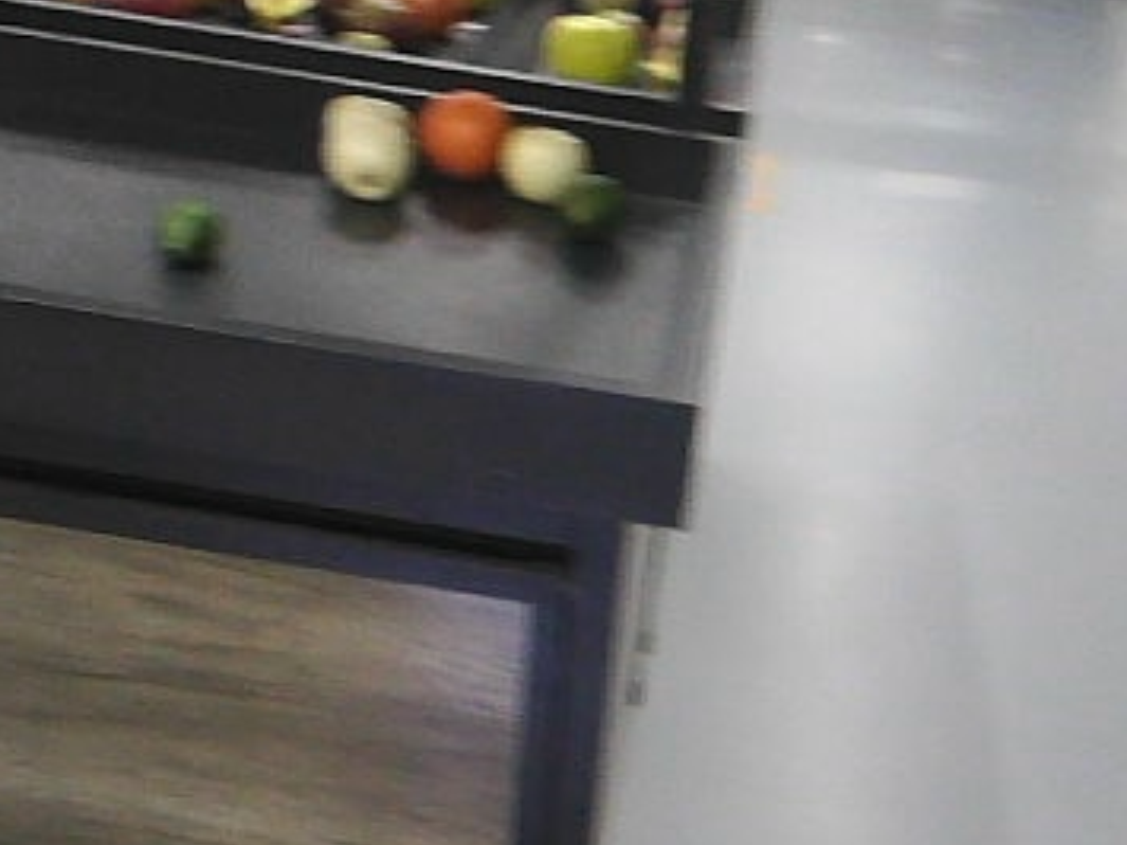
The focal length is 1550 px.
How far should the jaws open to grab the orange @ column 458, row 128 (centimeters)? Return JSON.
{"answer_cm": 8}

